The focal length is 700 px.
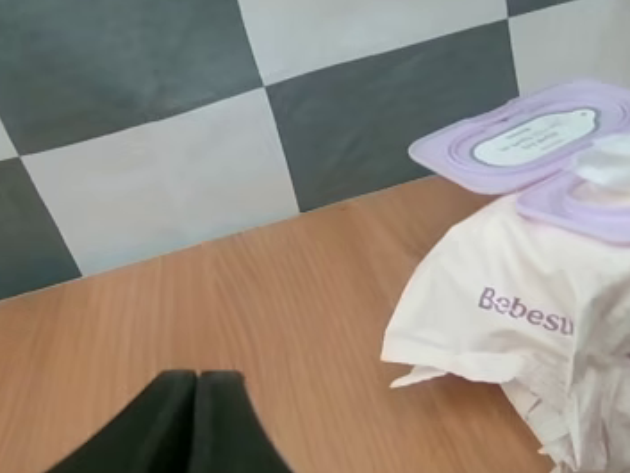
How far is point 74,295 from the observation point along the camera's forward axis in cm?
43.4

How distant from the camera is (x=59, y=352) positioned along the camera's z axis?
385 mm

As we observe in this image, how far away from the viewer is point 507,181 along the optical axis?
29.2 centimetres

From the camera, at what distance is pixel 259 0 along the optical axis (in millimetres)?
398

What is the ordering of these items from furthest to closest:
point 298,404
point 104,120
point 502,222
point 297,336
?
point 104,120
point 297,336
point 298,404
point 502,222

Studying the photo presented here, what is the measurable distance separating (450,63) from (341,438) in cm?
24.9

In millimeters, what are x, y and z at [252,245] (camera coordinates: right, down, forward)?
(-40, 5, 436)

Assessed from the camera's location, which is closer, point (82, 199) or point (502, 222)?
point (502, 222)

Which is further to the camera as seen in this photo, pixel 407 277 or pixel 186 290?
pixel 186 290

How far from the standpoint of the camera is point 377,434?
0.945ft

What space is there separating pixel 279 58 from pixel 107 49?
0.10 metres

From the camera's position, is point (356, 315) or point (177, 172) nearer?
point (356, 315)

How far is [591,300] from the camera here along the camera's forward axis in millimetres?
221

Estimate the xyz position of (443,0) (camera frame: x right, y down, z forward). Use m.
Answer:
(0.076, -0.141, 0.415)

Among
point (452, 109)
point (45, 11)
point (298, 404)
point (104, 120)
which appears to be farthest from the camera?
point (452, 109)

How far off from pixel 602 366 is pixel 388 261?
0.580ft

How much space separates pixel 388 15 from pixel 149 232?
0.20 m

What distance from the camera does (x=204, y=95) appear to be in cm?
41.5

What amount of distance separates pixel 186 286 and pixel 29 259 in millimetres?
119

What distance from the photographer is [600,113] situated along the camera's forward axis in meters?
0.33

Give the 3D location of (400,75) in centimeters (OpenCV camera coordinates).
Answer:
(5.3, -10.0, 43.3)

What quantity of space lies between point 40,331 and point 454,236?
10.18 inches

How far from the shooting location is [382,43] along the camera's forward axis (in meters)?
0.42
